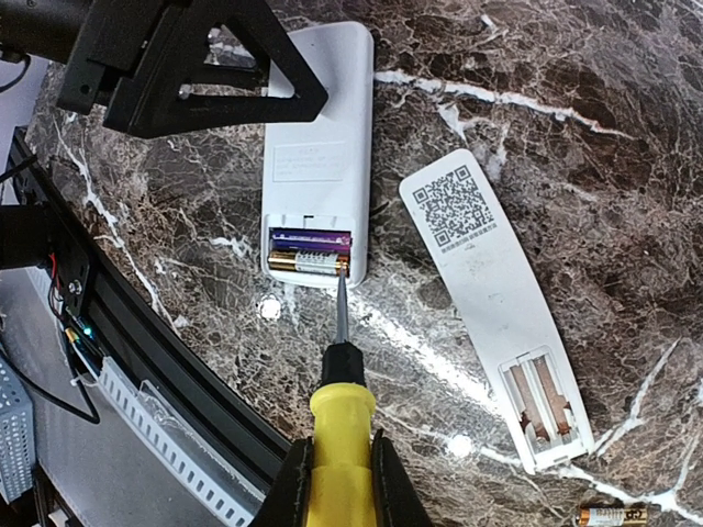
Is the QR label seen at <457, 213> wider than 3.6 centimeters across? True or false? Answer: false
Taking the gold battery seen at <331, 264> as the fixed target, in which direction, right or left, must the QR label seen at <457, 213> travel within the frame? Answer: left
